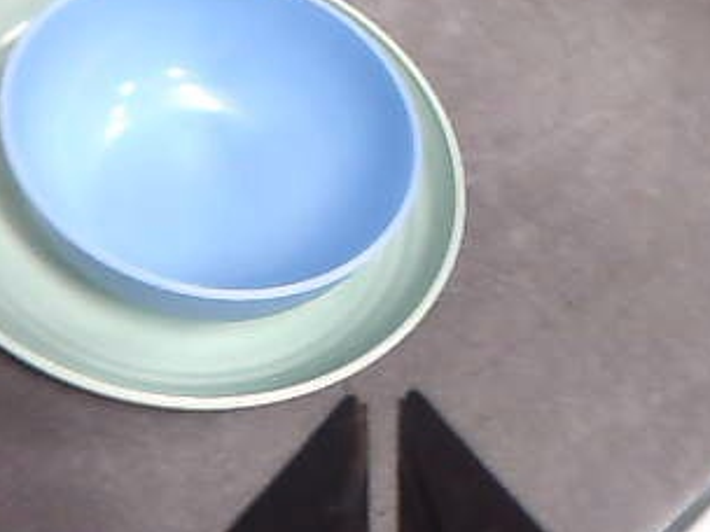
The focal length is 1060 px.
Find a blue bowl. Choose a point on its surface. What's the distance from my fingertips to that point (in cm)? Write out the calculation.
Where the fingertips would meet: at (392, 426), depth ≈ 12.3 cm
Blue bowl: at (209, 129), depth ≈ 40.7 cm
Ahead = object depth - fingertip depth = 40.7 - 12.3 = 28.4 cm
Right of the fingertips ≈ -6.8 cm
Down from the fingertips ≈ -4.6 cm
Straight-line distance = √(ahead² + right² + down²) = √(28.4² + (-6.8)² + (-4.6)²) = 29.6 cm
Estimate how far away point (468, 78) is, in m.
0.47
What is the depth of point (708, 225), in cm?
46.2
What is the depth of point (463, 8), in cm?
49.8
